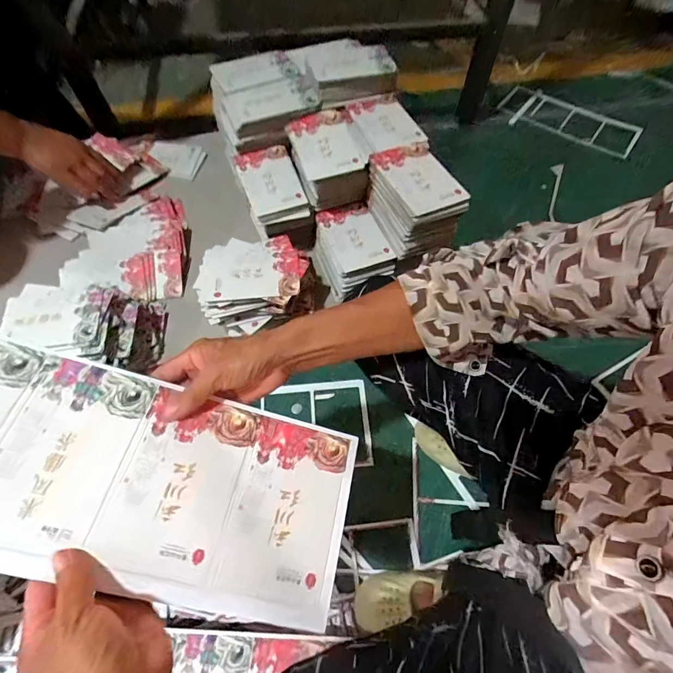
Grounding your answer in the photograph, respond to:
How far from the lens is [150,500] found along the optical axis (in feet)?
0.981

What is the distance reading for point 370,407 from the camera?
2.203ft

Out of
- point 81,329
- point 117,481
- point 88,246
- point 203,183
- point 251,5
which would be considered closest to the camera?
point 117,481

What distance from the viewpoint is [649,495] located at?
23.3cm

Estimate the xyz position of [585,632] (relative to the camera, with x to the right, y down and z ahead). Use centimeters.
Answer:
(15.9, 18.9, 23.6)

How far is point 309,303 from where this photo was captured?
58.1 centimetres

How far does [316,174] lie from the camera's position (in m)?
0.556

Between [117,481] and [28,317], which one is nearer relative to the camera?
[117,481]

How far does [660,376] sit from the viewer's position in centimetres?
22.2

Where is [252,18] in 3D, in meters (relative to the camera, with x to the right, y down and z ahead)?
(-0.229, -0.866, 1.003)

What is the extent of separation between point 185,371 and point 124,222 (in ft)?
1.595

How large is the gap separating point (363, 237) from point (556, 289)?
0.365 metres

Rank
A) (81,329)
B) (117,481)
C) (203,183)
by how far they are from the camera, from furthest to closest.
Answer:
(203,183)
(81,329)
(117,481)

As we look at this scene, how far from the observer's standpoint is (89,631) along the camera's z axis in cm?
22.8

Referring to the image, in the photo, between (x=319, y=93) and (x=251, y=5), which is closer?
(x=319, y=93)

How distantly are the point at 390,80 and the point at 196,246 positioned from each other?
55.5cm

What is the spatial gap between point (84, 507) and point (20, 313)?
395 millimetres

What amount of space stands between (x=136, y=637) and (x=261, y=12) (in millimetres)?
1291

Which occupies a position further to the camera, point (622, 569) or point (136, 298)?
point (136, 298)

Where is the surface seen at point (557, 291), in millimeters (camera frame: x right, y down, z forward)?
(166, -34, 277)

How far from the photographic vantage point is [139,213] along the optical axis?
0.697m

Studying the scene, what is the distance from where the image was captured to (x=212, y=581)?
0.290 meters

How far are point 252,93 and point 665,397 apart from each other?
67.8cm
